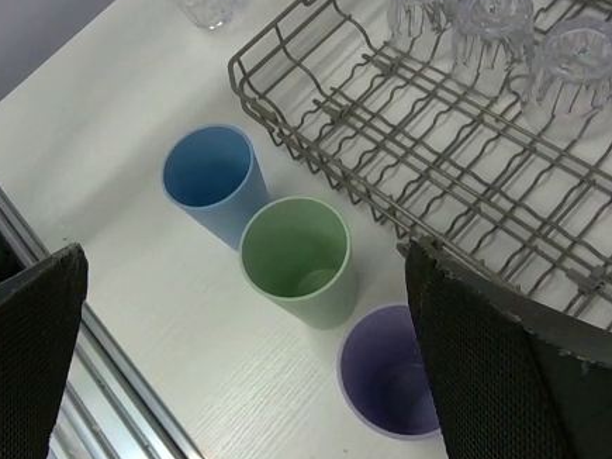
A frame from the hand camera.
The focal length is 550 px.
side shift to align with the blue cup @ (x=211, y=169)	Left by 3.4 centimetres.
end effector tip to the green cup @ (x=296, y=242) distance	33.6 centimetres.
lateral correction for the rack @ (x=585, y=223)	Right.
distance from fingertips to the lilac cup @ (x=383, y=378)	35.5 centimetres.
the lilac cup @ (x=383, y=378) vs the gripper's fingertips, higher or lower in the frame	Lower.
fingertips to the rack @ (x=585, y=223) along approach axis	20.2 centimetres.
